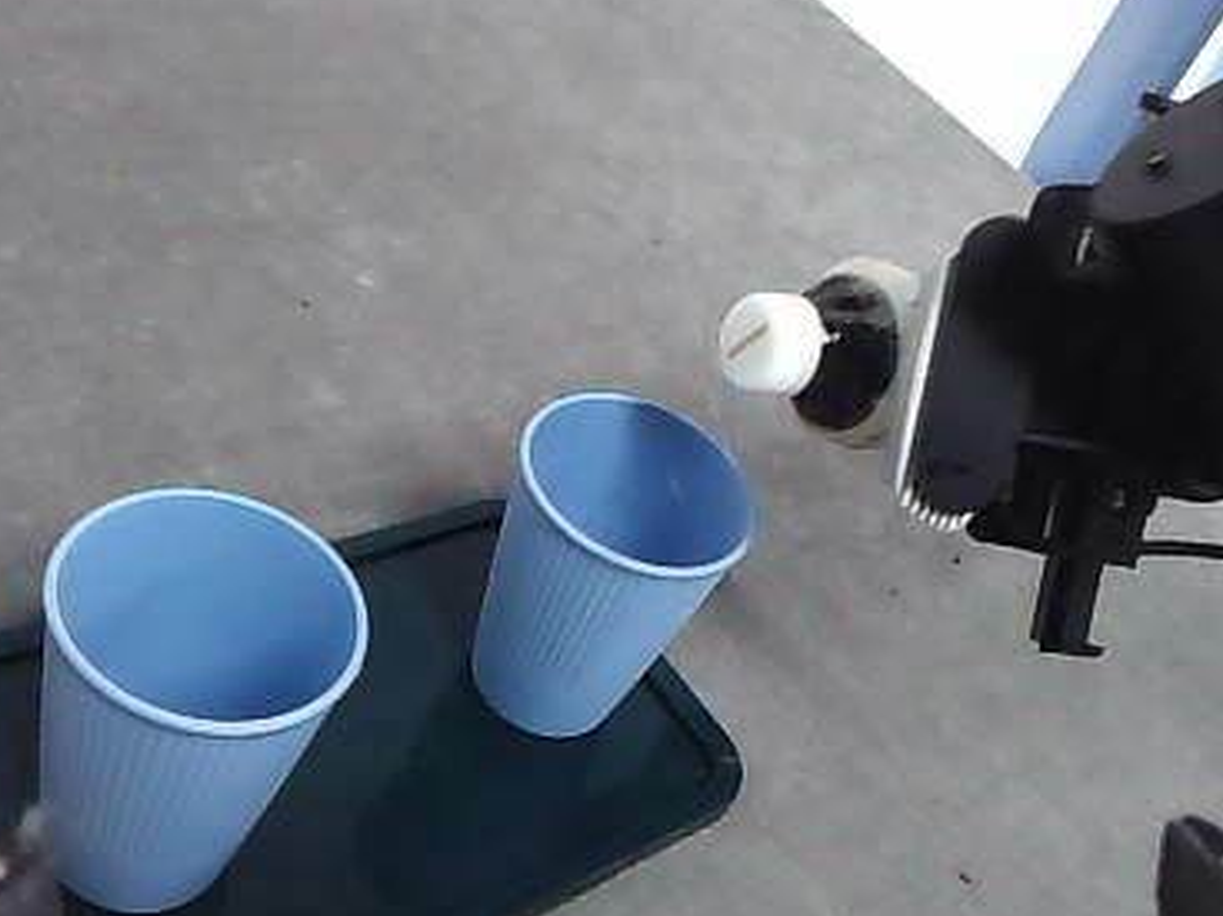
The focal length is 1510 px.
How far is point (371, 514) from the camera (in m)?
0.601
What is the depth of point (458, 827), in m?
0.505
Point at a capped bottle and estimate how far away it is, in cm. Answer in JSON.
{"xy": [784, 341], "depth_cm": 43.6}
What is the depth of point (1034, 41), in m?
1.471
